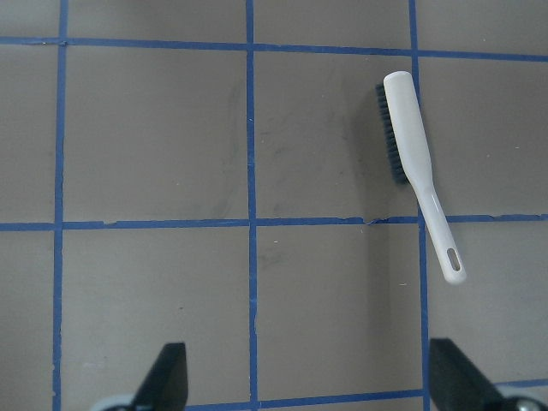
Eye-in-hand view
What's the z-distance of the spot at pixel (68, 158) from the camera?
Answer: ~50.6 cm
I'd like the distance from the camera to the spot at pixel (366, 91).
Answer: ~55.7 cm
If I'm looking through this camera, how far away is the spot at pixel (207, 381)?
Answer: ~51.3 cm
which one closer to camera, the spot at pixel (515, 239) or the spot at pixel (19, 355)?
Answer: The spot at pixel (19, 355)
From the spot at pixel (432, 103), how far is the spot at pixel (19, 355)?
Answer: ~64.2 cm
Using depth, how far is the spot at pixel (68, 158) from the spot at pixel (279, 192)?
Answer: ~27.6 cm
Distance of the spot at pixel (279, 192) from the lens?
Answer: ~53.6 cm
The spot at pixel (207, 381) and the spot at pixel (366, 91): distance?
Answer: ~44.6 cm
